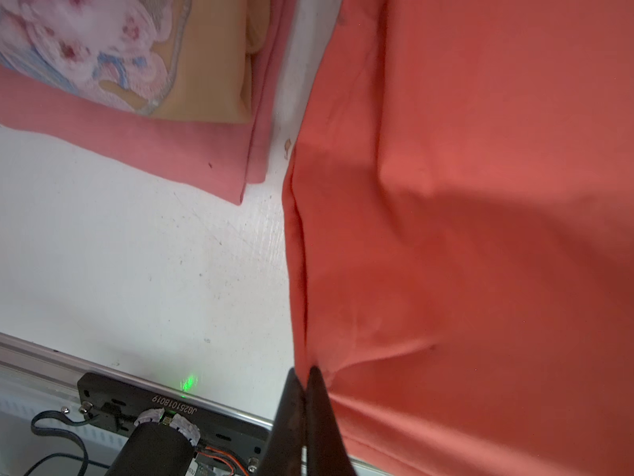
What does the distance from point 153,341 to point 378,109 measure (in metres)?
0.25

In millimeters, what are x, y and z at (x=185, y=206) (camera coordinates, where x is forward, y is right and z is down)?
(175, -89, -20)

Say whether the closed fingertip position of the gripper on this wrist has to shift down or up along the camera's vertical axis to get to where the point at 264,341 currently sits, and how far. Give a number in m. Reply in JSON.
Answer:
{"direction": "down", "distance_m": 0.029}

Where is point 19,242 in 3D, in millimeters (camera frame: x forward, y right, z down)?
(202, -242, 3)

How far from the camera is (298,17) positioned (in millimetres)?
127

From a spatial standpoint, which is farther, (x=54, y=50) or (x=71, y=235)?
(x=71, y=235)

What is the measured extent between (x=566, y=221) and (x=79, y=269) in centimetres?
32.3

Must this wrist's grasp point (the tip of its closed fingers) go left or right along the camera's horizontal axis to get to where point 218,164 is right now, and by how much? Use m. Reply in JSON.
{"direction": "left", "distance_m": 0.047}

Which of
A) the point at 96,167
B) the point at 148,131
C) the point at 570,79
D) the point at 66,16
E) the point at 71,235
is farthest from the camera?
the point at 71,235

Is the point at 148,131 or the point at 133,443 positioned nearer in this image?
the point at 148,131

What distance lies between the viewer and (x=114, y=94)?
0.356ft

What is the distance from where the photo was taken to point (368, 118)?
0.13 metres

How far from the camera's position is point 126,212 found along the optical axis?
0.18 metres

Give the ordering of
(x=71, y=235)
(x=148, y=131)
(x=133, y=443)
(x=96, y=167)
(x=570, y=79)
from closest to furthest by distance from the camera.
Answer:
(x=570, y=79) → (x=148, y=131) → (x=96, y=167) → (x=71, y=235) → (x=133, y=443)

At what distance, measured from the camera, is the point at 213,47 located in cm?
9.9

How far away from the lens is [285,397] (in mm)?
78

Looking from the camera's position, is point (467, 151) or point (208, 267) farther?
point (208, 267)

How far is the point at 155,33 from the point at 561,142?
7.01 inches

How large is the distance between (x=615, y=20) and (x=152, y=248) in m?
0.27

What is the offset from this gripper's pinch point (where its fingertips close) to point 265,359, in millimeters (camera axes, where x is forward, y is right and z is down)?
(129, -37, 46)

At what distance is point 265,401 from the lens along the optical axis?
0.24 meters

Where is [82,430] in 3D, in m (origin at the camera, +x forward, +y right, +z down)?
(0.274, -0.252, 0.193)

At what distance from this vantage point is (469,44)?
0.12 meters

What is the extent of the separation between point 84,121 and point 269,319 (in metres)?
0.17

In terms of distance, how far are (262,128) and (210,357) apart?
190mm

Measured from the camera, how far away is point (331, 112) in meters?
0.13

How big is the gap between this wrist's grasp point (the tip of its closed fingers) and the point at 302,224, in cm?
7.1
